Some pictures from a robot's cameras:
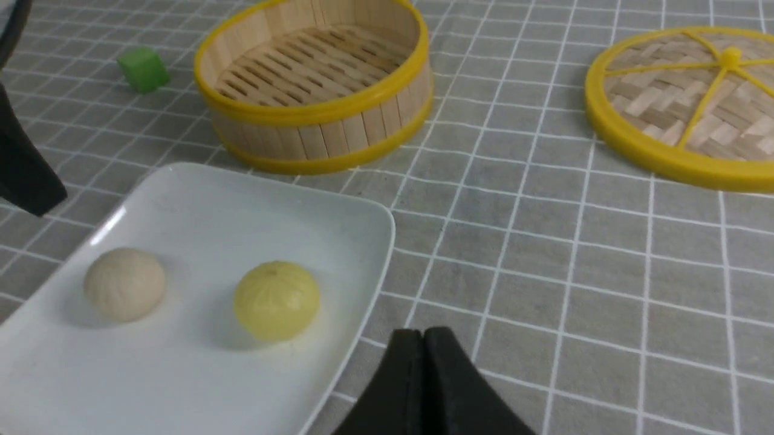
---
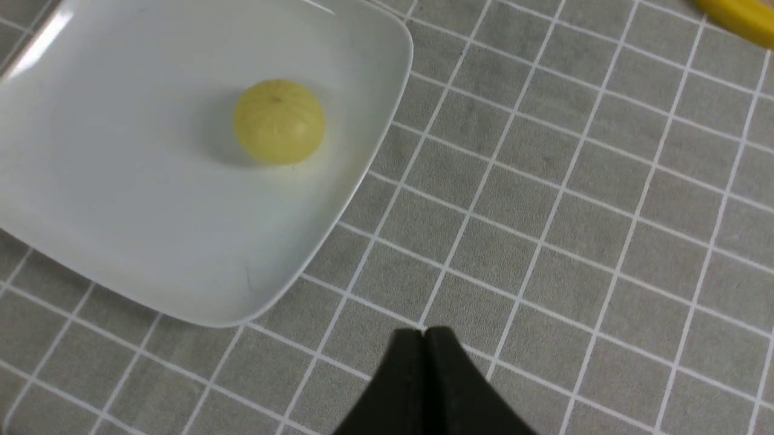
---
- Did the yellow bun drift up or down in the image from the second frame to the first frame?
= down
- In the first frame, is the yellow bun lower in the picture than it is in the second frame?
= yes
